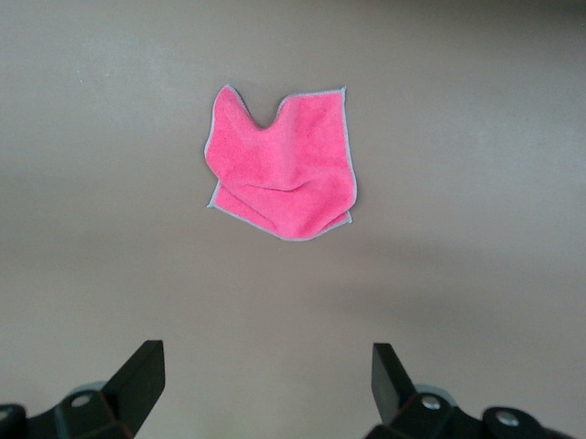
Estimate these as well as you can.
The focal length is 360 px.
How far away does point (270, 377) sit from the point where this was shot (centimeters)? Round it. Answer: 60
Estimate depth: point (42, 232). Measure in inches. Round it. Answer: 22
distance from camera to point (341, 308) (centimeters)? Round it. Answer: 58
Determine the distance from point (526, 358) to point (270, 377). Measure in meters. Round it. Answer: 0.44
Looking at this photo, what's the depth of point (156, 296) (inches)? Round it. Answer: 23
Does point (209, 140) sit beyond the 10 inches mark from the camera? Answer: Yep.
